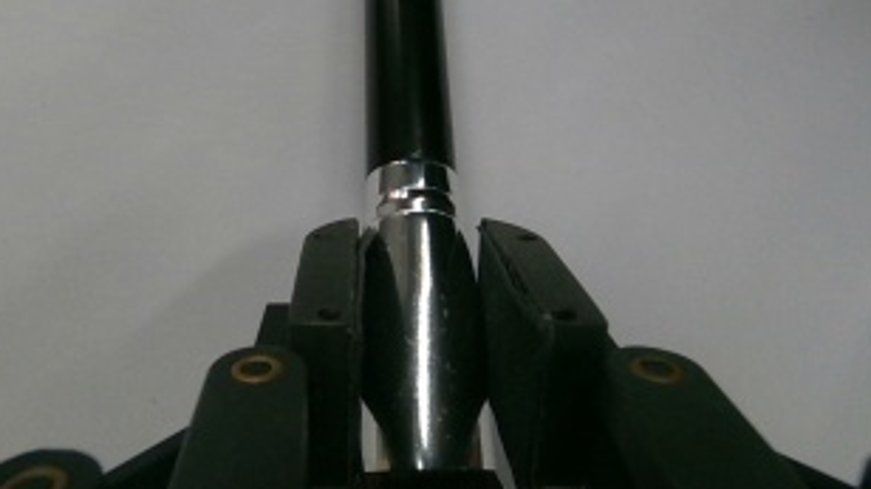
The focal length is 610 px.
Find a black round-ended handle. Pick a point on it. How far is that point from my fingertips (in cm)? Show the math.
Where the fingertips would meet: pixel (413, 272), depth ≈ 11.2 cm
Black round-ended handle: pixel (408, 74), depth ≈ 9.8 cm
Ahead = object depth − fingertip depth = 9.8 − 11.2 = -1.4 cm
Right of the fingertips ≈ -0.2 cm
Down from the fingertips ≈ -3.3 cm
Straight-line distance = √(ahead² + right² + down²) = √((-1.4)² + (-0.2)² + (-3.3)²) = 3.6 cm
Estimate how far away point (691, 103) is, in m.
0.134
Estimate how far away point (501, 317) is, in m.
0.081
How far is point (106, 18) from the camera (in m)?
0.136
